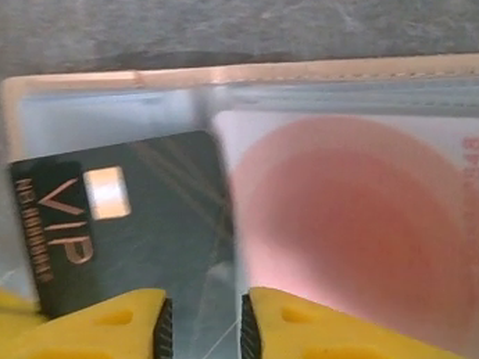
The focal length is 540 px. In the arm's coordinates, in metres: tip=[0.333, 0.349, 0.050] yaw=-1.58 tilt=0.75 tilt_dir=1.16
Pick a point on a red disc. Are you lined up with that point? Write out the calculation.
Red disc: pixel (382, 225)
Where the gripper would land, going straight down: (271, 270)
Gap right in the picture ≈ 0.021 m
Gap up in the picture ≈ 0.015 m
Picture right, in the arm's axes = (cos(yaw), sin(yaw)) = (cos(-1.58), sin(-1.58)) = (-0.009, -1.000)
Picture up, in the arm's axes = (-sin(yaw), cos(yaw)) = (1.000, -0.009)
Move = gap right × picture right + gap up × picture up = 0.021 × (-0.009, -1.000) + 0.015 × (1.000, -0.009) = (0.015, -0.021) m
New position = tip + move = (0.333, 0.349) + (0.015, -0.021) = (0.348, 0.328) m
Length of the move = √(0.015² + (-0.021)²) = 0.026 m
Lined up (within 0.02 m)? 0.026 ≥ 0.02, so no
